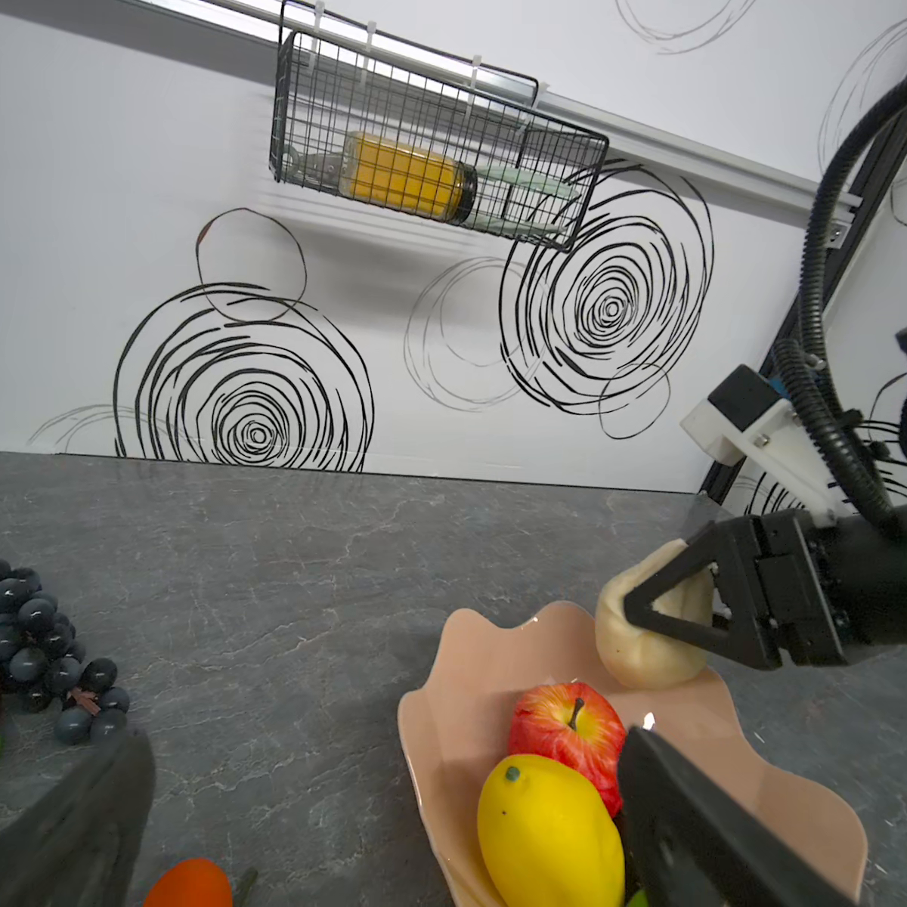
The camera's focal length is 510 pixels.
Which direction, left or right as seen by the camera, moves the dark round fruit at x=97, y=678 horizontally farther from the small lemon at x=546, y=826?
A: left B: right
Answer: A
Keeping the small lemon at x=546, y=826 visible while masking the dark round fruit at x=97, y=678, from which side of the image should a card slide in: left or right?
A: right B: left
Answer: B
